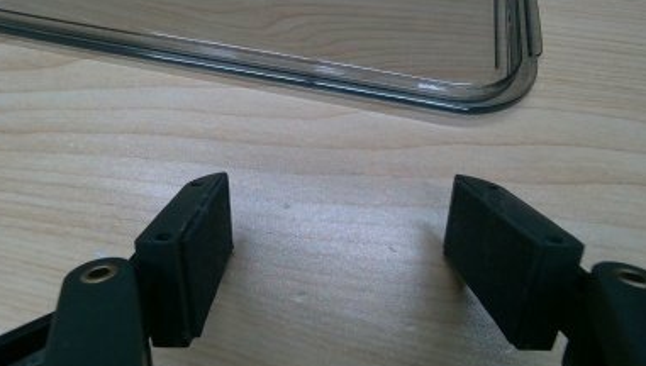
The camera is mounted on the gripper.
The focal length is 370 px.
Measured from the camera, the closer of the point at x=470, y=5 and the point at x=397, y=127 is the point at x=397, y=127.
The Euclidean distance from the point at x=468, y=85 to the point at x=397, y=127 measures four centimetres.
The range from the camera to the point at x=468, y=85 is fifteen centimetres.
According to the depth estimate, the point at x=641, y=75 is fifteen centimetres from the camera.
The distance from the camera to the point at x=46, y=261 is ten centimetres.
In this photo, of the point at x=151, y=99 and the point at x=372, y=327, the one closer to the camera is the point at x=372, y=327.
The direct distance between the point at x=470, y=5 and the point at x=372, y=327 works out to fifteen centimetres.
